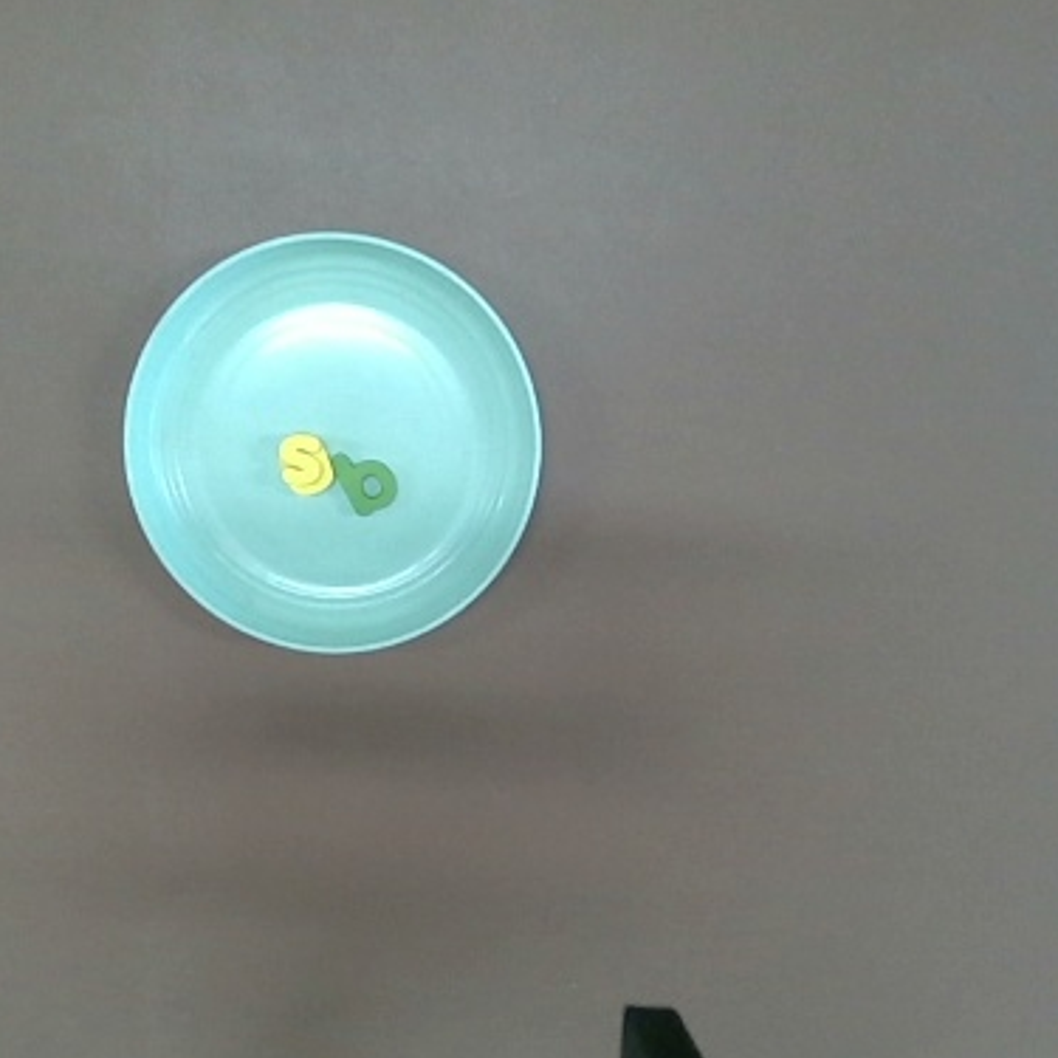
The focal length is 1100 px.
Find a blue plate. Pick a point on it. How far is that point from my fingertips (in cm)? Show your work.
Where the fingertips would meet: at (310, 1033), depth ≈ 16.4 cm
Blue plate: at (334, 447), depth ≈ 54.0 cm
Ahead = object depth − fingertip depth = 54.0 − 16.4 = 37.6 cm
Right of the fingertips ≈ -1.3 cm
Down from the fingertips ≈ -15.3 cm
Straight-line distance = √(ahead² + right² + down²) = √(37.6² + (-1.3)² + (-15.3)²) = 40.6 cm
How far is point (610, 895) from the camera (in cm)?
60.6
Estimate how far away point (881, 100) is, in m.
0.495
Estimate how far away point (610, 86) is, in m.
0.496
